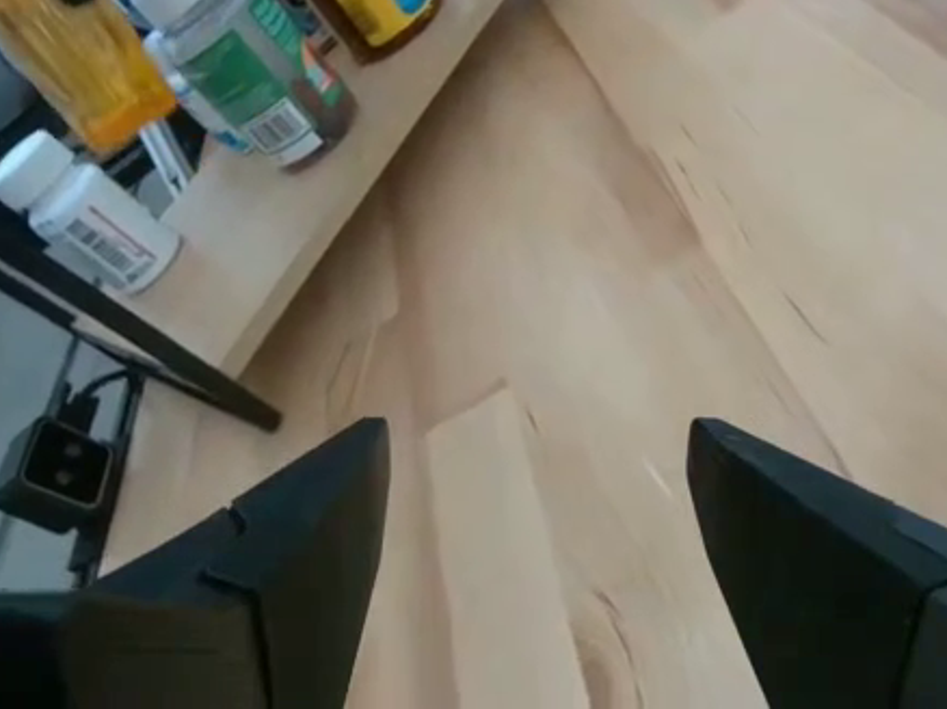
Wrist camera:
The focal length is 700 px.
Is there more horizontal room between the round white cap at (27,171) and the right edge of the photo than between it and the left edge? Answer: Yes.
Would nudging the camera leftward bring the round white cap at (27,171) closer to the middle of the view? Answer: Yes.
